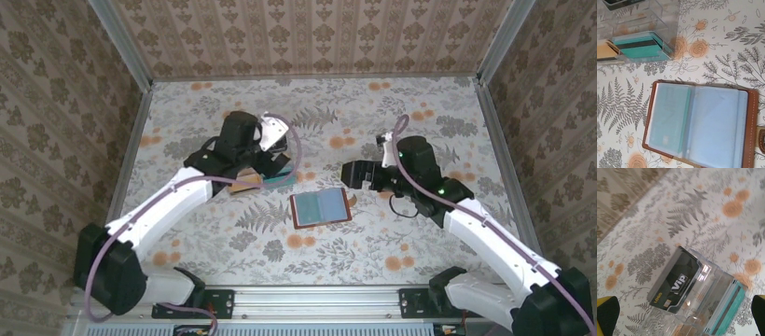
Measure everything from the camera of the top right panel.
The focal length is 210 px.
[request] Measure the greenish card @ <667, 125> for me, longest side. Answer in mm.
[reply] 93 millimetres
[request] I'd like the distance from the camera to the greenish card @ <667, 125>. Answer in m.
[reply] 0.291 metres
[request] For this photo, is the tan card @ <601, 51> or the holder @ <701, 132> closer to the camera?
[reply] the holder
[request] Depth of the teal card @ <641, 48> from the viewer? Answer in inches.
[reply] 13.1 inches
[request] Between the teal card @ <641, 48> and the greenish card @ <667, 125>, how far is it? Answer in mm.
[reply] 124 millimetres
